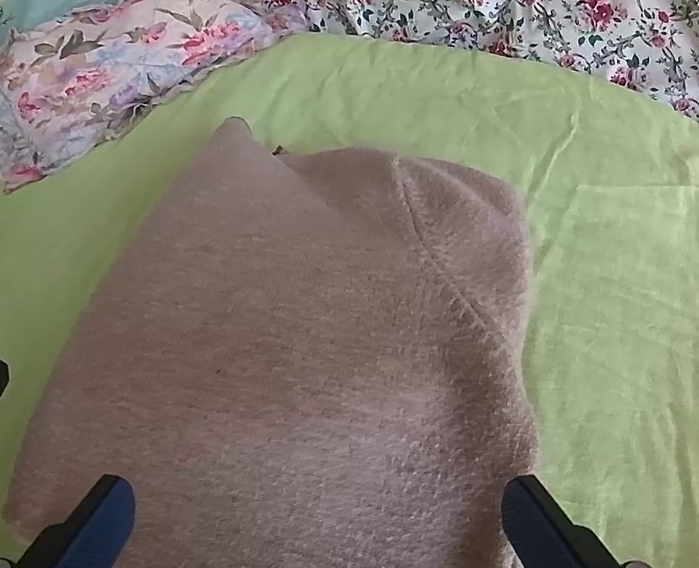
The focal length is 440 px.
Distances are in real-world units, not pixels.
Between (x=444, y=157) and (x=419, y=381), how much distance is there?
0.232 meters

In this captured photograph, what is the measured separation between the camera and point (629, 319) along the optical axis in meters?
0.236

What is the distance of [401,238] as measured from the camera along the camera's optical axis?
0.223 m

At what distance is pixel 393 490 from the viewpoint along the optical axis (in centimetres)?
14.5

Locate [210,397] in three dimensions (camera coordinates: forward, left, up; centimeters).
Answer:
(16.1, 5.4, -4.4)

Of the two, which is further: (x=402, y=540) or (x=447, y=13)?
(x=447, y=13)

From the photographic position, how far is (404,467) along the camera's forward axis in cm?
14.9

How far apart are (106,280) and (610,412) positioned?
10.85 inches

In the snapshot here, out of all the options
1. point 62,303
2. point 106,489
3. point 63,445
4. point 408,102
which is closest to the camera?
point 106,489

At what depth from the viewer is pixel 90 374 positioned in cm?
17.1

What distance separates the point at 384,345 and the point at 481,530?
80mm

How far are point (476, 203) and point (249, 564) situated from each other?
20.4cm

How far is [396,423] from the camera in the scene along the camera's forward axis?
0.156 meters

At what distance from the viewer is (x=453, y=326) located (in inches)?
6.85

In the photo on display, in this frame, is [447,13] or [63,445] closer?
[63,445]

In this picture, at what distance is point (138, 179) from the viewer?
1.296 feet

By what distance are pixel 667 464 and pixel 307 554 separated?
188 mm

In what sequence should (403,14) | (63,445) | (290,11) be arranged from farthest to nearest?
(290,11) > (403,14) > (63,445)

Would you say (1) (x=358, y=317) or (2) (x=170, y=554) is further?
(1) (x=358, y=317)

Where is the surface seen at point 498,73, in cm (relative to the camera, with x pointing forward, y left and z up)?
(41.0, -15.7, 22.6)

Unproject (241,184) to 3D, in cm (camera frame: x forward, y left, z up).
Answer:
(25.4, 6.3, 6.1)

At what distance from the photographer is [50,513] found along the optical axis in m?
0.145

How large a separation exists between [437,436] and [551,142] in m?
0.294
